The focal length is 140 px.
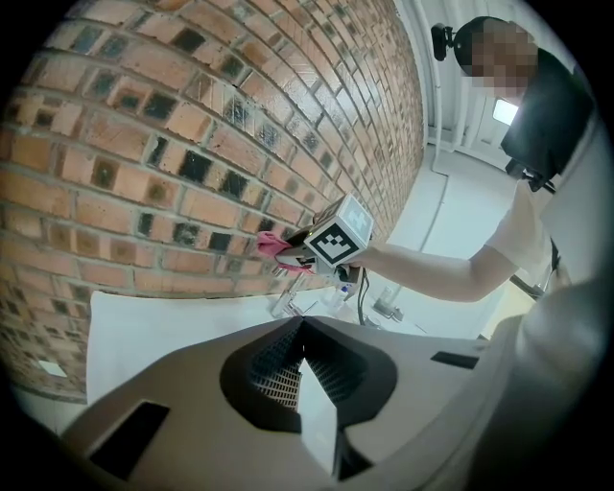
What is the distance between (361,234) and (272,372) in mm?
177

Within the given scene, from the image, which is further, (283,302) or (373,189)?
(373,189)

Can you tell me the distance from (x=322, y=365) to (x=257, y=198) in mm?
310

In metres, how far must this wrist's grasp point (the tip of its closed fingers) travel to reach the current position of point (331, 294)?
0.80

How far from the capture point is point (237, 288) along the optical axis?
15.12 inches

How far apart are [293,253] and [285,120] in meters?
0.28

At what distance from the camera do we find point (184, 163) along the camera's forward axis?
17.8 cm

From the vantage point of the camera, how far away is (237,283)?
37.7 centimetres

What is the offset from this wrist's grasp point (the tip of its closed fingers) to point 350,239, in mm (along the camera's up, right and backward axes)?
(59, 54, -75)

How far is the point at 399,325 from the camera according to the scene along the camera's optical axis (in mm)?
1017

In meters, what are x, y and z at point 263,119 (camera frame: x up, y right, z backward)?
(0.238, -0.077, -0.222)

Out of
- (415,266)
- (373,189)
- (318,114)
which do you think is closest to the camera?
(415,266)

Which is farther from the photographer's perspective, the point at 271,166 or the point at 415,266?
the point at 271,166

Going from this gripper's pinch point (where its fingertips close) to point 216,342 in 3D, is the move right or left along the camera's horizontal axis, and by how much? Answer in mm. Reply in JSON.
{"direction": "left", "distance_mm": 56}

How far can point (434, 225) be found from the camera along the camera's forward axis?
1.24 metres

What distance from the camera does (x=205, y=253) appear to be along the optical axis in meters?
0.28

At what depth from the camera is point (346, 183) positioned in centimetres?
49.5

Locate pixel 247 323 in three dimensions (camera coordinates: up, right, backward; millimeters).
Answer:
(-236, -163, -375)

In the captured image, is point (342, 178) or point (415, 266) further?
point (342, 178)

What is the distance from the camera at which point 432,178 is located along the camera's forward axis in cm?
127.4

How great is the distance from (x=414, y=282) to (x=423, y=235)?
1525 millimetres

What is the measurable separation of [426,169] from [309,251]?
6.654 feet

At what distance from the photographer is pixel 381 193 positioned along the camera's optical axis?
2.529 feet

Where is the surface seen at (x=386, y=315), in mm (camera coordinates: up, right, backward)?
(-624, 704, -1059)

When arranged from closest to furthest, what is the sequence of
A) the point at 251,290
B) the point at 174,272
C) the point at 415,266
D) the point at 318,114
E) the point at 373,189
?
the point at 415,266
the point at 174,272
the point at 318,114
the point at 251,290
the point at 373,189

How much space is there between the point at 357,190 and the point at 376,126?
0.28 meters

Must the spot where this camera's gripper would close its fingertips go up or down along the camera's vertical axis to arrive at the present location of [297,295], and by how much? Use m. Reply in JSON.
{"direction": "down", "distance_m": 0.183}
